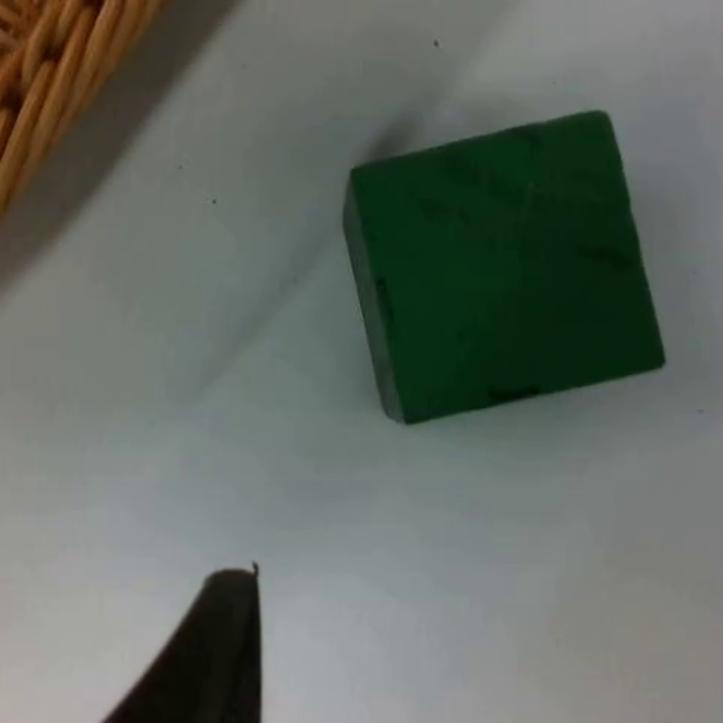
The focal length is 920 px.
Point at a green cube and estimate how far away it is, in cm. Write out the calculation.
Pixel: (496, 252)
Opposite edges: (470, 140), (527, 396)
Size in the image = √((527 - 470)² + (396 - 140)²) = 262 px
True size ≈ 4.8 cm
Distance = focal length × true size / size in the image = 920 × 4.8 / 262 = 16.9 cm
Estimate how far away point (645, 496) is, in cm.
21.5
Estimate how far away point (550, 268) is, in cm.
16.7
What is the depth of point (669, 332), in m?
0.217
